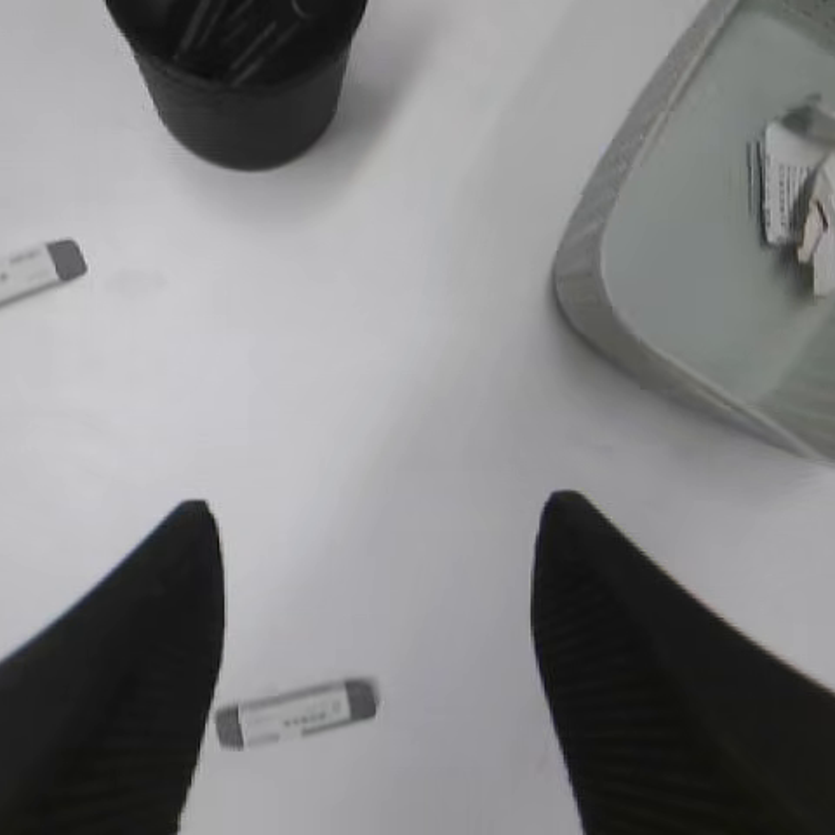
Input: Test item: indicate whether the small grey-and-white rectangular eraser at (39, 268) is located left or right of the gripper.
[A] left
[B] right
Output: A
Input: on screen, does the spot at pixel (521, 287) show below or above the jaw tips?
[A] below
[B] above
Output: B
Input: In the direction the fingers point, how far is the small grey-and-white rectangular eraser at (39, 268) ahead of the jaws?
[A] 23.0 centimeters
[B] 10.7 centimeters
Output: A
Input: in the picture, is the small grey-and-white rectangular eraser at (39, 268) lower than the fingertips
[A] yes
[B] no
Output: B
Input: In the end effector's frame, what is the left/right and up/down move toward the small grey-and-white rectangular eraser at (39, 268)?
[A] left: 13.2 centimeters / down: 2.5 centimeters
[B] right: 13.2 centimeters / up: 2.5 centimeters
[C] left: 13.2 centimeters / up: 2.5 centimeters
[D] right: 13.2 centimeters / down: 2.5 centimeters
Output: A
